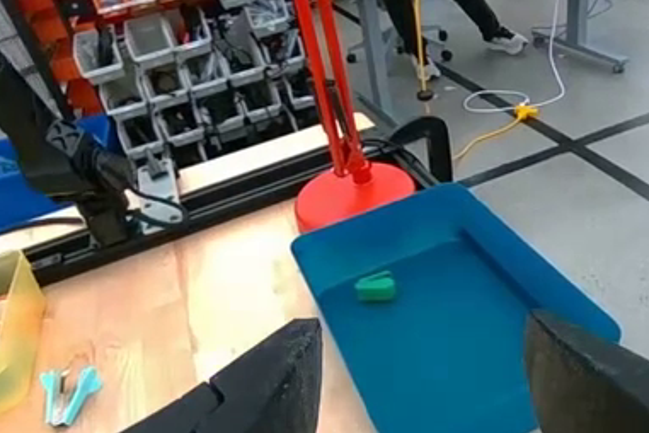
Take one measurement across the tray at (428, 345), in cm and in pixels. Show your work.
Actual size ≈ 19.5 cm
Edge pixels: (348, 366), (554, 268)
Size in pixels = √((554 - 348)² + (366 - 268)²) = 228 px
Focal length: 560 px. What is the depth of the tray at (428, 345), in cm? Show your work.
Distance from the camera = focal length × actual size / size in pixels = 560 × 19.5 / 228 = 47.9 cm
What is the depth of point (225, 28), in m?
2.296
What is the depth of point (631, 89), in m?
2.675
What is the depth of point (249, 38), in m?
2.345
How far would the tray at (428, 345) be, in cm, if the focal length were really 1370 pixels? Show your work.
Distance from the camera = focal length × actual size / size in pixels = 1370 × 19.5 / 228 = 117.2 cm
